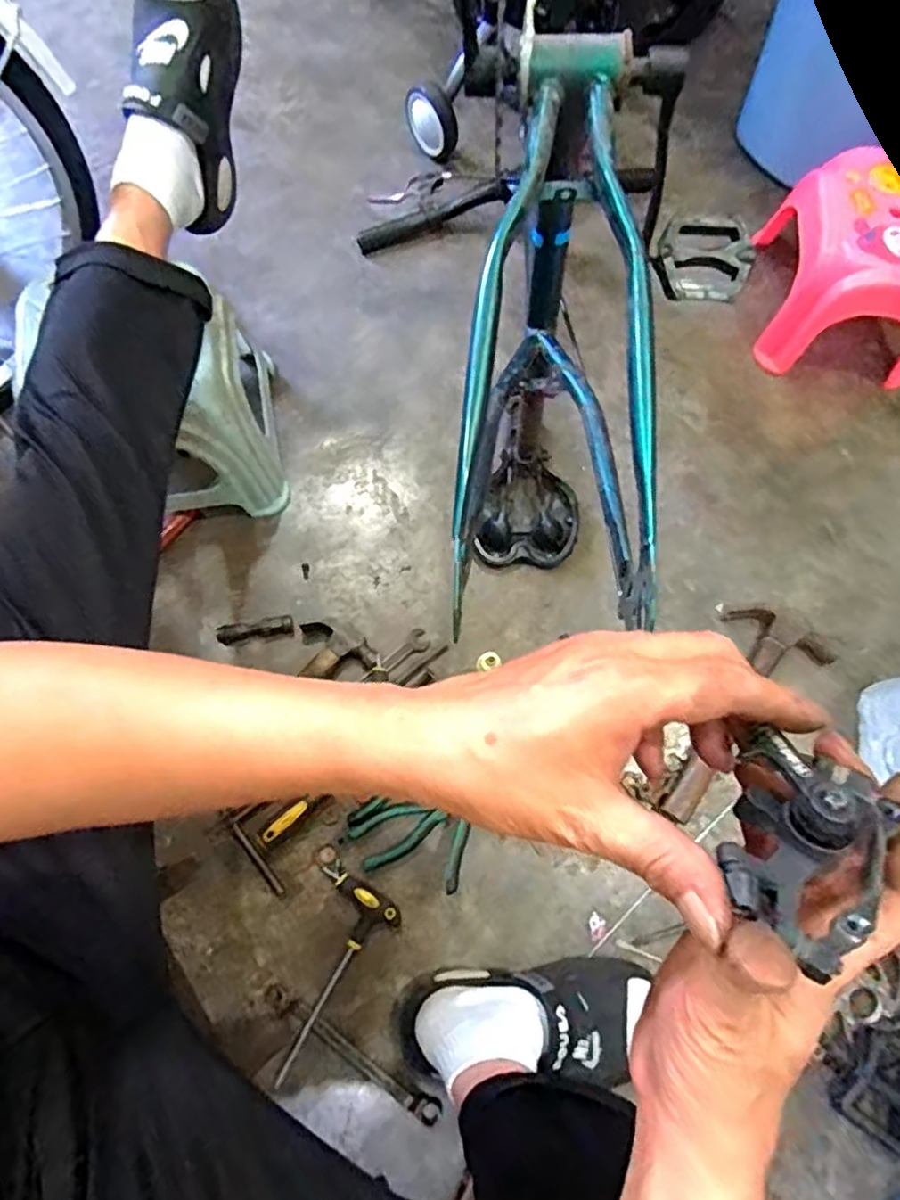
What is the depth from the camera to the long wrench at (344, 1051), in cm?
66.5
